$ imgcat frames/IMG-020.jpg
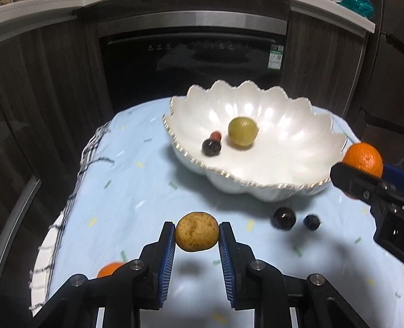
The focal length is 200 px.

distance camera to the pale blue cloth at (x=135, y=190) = 0.249m
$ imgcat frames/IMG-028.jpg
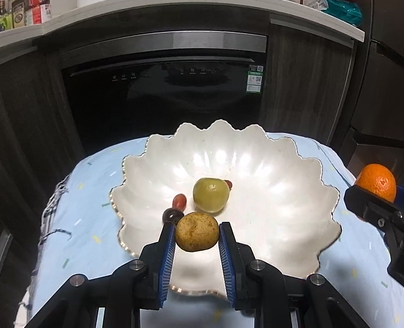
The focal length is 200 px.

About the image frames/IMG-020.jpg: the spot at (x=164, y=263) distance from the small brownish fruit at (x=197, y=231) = 0.030m
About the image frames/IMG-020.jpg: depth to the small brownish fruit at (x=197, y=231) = 0.101m
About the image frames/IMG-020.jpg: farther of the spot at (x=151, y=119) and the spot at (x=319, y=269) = the spot at (x=151, y=119)
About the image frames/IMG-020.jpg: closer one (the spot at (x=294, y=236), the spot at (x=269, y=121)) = the spot at (x=294, y=236)
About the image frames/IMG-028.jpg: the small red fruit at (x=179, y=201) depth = 0.256m
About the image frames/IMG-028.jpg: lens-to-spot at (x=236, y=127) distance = 0.604m
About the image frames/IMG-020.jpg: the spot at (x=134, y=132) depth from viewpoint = 0.348m
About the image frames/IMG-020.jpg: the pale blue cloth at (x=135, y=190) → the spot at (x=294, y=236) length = 0.208m
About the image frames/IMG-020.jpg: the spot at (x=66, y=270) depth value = 0.157m
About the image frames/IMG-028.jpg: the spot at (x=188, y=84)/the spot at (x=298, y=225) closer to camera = the spot at (x=298, y=225)
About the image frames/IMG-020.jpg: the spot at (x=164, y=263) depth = 0.075m
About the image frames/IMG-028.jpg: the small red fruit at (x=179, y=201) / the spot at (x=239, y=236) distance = 0.088m
